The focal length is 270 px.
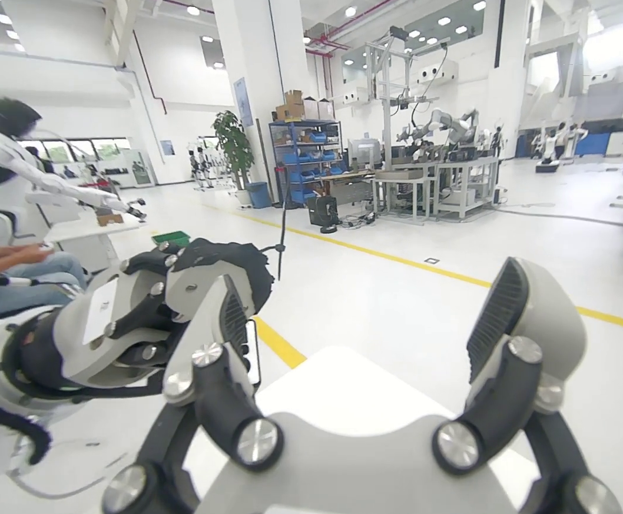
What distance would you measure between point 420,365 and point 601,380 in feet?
2.734

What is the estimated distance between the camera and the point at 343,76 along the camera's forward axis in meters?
6.716

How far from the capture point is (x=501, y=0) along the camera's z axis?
4.586m

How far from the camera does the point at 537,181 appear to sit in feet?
15.601

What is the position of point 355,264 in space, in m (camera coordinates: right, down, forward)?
(0.481, 0.072, 2.701)

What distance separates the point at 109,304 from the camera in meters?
0.186

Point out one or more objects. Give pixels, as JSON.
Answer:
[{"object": "zip tie", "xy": [282, 232]}]

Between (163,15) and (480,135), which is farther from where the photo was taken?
(163,15)

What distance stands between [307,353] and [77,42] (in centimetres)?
788.9

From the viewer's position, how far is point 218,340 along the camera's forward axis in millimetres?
94

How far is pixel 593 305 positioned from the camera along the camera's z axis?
1431 millimetres

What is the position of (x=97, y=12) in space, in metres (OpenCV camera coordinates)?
(-4.138, -4.886, 6.105)

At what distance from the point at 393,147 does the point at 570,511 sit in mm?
4985

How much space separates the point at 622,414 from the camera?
85.3 cm

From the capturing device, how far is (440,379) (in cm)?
124.1

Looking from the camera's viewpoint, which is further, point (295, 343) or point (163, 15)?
point (163, 15)

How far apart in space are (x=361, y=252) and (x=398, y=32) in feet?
9.725

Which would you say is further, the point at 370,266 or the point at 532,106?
the point at 532,106
